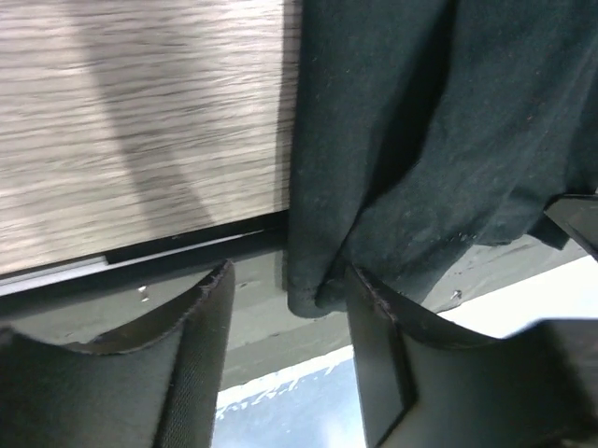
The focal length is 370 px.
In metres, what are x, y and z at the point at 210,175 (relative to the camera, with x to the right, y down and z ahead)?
(-0.029, -0.016, 0.120)

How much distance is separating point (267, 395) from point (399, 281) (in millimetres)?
128

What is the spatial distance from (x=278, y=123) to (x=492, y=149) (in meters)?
0.090

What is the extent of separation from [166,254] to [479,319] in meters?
0.262

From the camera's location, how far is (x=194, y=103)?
10.3cm

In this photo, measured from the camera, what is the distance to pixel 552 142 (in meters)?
0.173

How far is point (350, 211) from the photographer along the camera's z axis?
0.466ft

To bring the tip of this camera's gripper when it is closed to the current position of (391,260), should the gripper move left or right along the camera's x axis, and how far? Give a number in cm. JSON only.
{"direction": "right", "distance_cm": 4.5}

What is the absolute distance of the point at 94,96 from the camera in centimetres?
9.2

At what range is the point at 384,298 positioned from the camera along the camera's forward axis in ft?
0.347

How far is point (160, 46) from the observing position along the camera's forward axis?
9.0 cm

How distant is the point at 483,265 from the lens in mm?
238

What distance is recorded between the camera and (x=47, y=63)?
84 millimetres

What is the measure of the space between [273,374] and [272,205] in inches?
5.21

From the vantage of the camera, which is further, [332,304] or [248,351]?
[248,351]

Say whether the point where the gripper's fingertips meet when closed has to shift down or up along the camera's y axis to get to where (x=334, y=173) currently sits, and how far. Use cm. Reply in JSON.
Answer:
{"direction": "up", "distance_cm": 3.7}

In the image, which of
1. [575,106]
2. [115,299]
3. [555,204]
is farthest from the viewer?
[555,204]

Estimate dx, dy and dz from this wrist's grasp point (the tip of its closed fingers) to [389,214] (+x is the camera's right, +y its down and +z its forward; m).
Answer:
(0.040, -0.023, 0.000)

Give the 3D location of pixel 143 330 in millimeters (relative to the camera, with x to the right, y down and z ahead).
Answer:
(-35, 23, 82)

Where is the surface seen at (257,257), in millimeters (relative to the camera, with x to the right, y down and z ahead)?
(-18, 13, 153)

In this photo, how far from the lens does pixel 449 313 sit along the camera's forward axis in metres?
0.264

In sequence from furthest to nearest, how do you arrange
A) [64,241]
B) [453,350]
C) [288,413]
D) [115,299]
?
[288,413]
[115,299]
[64,241]
[453,350]

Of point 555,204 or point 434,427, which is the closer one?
point 434,427

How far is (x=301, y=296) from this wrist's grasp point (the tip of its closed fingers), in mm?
24

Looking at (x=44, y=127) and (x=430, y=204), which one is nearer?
(x=44, y=127)

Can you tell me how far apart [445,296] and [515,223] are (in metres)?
0.067
